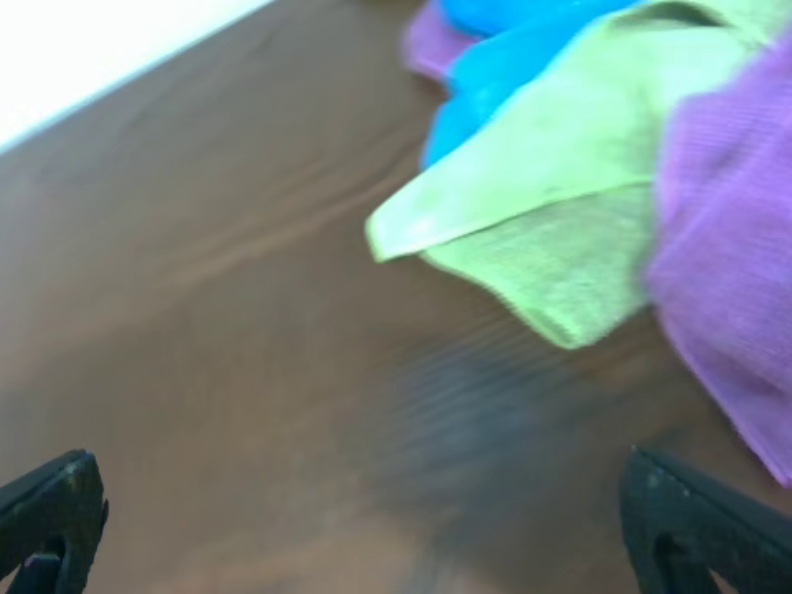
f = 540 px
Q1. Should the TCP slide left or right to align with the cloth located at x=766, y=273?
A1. Right

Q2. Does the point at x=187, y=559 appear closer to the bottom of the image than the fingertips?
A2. Yes

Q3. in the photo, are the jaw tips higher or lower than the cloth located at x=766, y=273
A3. Lower

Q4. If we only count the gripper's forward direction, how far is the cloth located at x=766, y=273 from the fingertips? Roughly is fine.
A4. 10 cm

